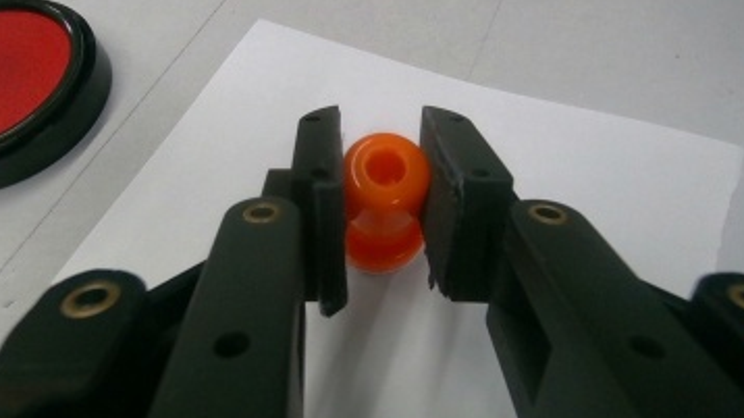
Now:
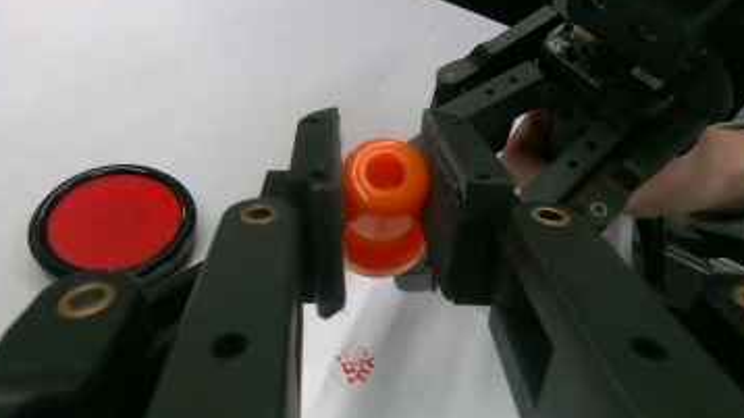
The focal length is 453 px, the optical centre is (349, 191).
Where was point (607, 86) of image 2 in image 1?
out of view
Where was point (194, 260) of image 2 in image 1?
[109, 118]
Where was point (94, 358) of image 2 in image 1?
on the gripper
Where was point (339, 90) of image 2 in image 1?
out of view
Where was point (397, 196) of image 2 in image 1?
moved
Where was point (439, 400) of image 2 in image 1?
hidden
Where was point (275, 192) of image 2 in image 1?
on the gripper
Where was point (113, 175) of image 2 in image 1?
out of view
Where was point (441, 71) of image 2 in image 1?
moved
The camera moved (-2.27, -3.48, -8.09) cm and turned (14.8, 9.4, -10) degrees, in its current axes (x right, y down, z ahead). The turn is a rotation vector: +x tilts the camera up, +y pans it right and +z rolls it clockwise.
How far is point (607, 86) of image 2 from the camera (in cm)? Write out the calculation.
Same point in image 1: out of view, so can't triangulate
Estimated depth ≈ 15.0 cm
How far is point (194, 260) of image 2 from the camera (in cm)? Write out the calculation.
Same point in image 1: (109, 118)
Lens distortion: small
Without the rotation = (109, 118) rotated by (-14.8, -9.4, 10) degrees = (19, 183)
Shift in x = 19 - 194 = -175 px
Pixels from centre = 19 - 349 = -330 px
Depth = (focal length · move right - pixels from centre · move ahead) / shift = (453 · (-2.27) - (-330) · (-8.09)) / (-175) = (-1028.31 - 2669.7) / (-175) = -3698.01 / (-175) = 21.1 cm
